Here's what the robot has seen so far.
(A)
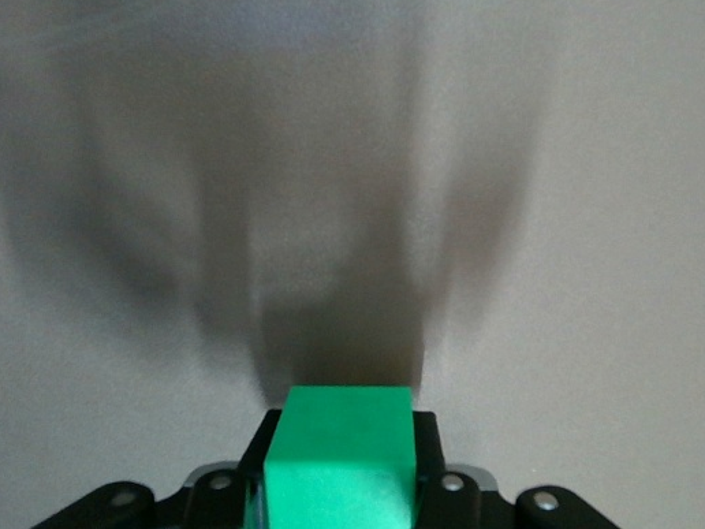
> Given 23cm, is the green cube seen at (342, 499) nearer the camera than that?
Yes.
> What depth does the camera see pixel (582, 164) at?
13.9cm.
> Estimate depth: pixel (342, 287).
15.4cm.
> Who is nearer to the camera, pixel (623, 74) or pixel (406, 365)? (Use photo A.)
Pixel (623, 74).
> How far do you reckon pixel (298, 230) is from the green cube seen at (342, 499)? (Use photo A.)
6.9cm.
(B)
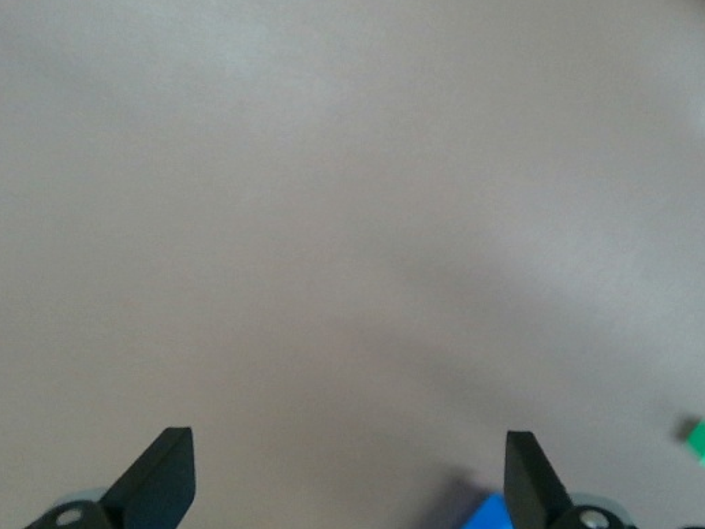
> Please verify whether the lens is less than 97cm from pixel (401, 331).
Yes.
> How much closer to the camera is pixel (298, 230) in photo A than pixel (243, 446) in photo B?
41.9cm.
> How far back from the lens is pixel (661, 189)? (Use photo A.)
14.1cm.
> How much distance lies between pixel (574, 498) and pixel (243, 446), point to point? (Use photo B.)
37.3cm.
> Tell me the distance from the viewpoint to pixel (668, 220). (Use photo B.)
51.5cm.
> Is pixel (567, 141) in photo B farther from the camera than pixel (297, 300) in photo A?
Yes.
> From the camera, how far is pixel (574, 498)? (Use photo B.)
58.3cm.
